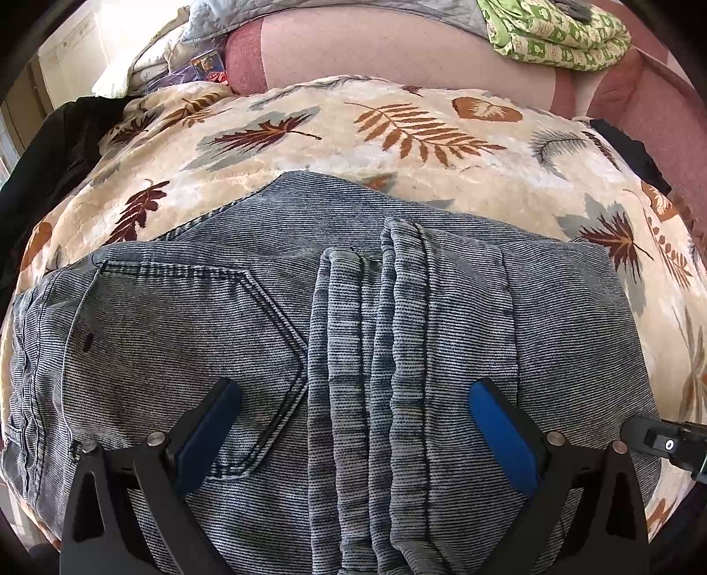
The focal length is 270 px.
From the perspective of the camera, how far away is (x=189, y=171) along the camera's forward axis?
0.681 ft

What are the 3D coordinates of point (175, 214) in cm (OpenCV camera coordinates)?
(-14.0, -7.1, 17.4)

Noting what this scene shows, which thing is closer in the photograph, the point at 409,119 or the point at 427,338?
the point at 427,338

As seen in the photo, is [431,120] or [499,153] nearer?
[499,153]

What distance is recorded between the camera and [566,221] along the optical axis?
0.552ft

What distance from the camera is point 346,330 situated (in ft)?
0.36

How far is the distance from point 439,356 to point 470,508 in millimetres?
70

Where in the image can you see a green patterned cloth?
(556, 31)

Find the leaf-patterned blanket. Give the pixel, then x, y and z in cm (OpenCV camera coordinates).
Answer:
[397, 132], at (4.5, -17.0, 22.8)

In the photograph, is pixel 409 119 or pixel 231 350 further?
pixel 409 119

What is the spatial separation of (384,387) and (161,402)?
97 mm

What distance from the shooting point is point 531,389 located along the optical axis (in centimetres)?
9.5

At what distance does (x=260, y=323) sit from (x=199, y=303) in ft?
0.11

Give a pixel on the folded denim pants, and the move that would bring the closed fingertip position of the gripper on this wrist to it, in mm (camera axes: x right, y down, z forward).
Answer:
(309, 319), offset (-18, -28, -16)

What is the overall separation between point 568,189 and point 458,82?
35.1cm

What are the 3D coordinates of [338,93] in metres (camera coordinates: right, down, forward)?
(-0.019, -0.294, 0.296)

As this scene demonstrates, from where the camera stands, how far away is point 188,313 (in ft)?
0.37

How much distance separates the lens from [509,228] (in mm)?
139

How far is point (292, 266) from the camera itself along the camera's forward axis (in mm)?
126

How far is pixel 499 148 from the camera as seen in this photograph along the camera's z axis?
0.22 m
